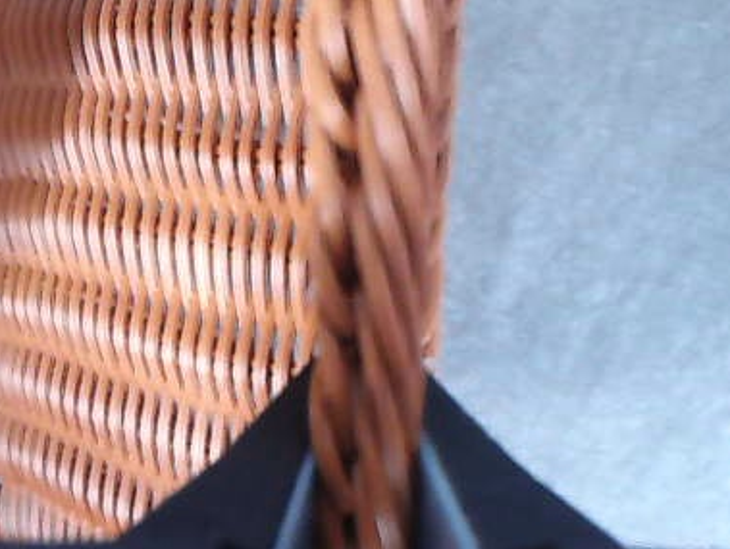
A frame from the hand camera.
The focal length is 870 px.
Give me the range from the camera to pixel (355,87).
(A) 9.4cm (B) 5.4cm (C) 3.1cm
A
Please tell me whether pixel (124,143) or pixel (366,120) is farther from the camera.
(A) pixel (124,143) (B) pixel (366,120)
A
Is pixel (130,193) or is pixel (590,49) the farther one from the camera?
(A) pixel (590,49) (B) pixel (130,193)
A
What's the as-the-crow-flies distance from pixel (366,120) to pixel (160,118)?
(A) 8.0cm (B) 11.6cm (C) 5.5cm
B
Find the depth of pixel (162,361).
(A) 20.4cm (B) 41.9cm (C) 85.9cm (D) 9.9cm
A
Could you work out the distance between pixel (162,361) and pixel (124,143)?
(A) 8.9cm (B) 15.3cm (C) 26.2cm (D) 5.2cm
D
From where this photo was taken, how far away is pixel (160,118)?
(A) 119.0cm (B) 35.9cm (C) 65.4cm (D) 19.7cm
D
